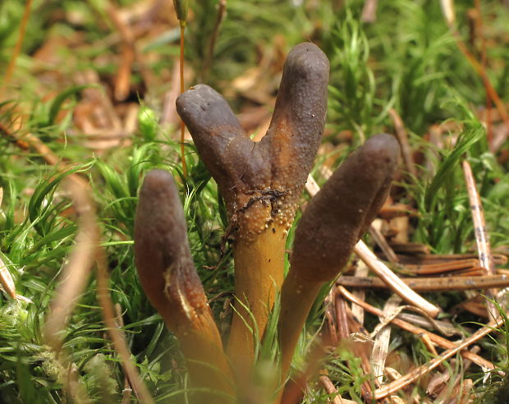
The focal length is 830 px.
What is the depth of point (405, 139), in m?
0.153
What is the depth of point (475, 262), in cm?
12.6
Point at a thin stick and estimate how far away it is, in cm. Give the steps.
Position in the image: (417, 330)
Edge pixels: (338, 289), (494, 368)
Span in pixels = √((494 - 338)² + (368 - 289)²) = 175 px
Physical span ≈ 2.5 cm
Distance from the camera = focal length · physical span / span in pixels = 830 · 2.5 / 175 = 11.9 cm
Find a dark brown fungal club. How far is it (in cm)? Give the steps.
Position in the image: (260, 176)
Edge pixels: (240, 355), (297, 45)
Span in pixels = √((297 - 240)² + (355 - 45)²) = 315 px
Physical span ≈ 3.9 cm
Distance from the camera = focal length · physical span / span in pixels = 830 · 3.9 / 315 = 10.3 cm
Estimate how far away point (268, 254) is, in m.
0.103
